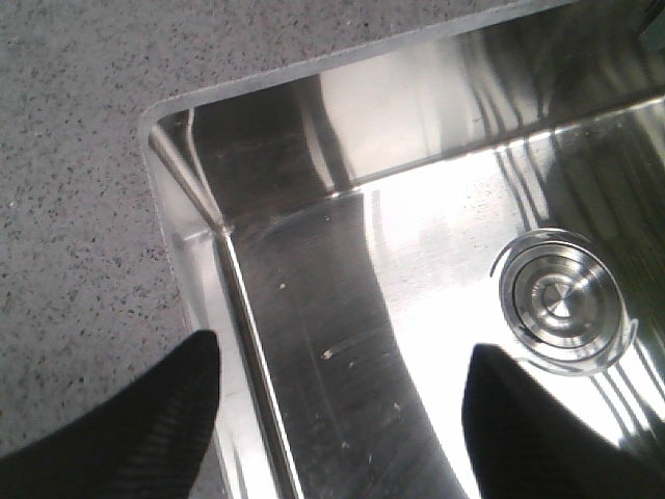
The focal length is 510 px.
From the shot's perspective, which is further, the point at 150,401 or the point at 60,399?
the point at 60,399

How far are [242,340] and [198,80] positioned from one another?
0.739ft

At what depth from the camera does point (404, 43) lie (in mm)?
309

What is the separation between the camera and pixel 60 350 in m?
0.24

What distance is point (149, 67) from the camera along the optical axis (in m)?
0.29

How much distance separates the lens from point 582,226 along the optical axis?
1.574 ft

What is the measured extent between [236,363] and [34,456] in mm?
365

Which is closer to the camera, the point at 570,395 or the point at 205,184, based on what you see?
the point at 205,184

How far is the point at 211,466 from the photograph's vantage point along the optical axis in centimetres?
23.5

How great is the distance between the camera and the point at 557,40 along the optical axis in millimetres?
359

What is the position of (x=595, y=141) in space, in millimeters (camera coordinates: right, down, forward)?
(269, -81, 500)

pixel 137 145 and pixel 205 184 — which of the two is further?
pixel 205 184

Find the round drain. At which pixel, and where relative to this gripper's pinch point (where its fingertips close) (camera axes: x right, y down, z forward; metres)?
(561, 301), offset (0.217, 0.038, 0.340)

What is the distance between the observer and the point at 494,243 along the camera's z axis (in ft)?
1.55

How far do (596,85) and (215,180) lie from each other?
1.114ft

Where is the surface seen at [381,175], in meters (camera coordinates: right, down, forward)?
(0.059, -0.046, 0.473)

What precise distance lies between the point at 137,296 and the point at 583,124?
44.8cm

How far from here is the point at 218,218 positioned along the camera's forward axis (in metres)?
0.44
